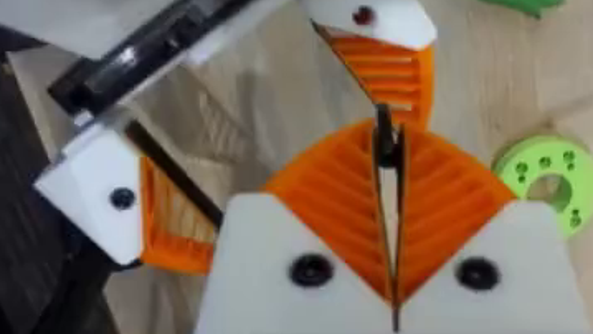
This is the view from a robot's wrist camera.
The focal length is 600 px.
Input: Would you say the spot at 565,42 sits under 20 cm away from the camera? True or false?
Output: False
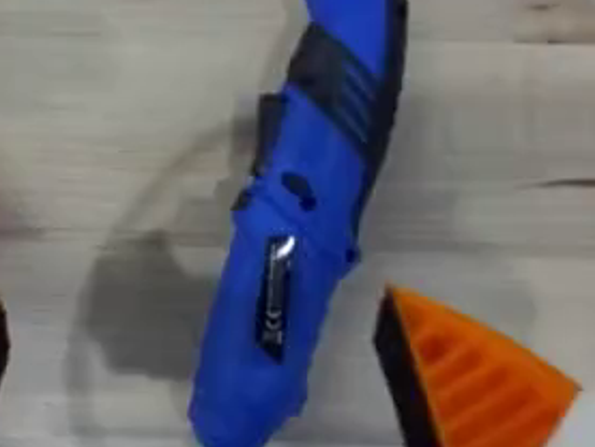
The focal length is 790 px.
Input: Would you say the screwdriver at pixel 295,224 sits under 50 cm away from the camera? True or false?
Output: True
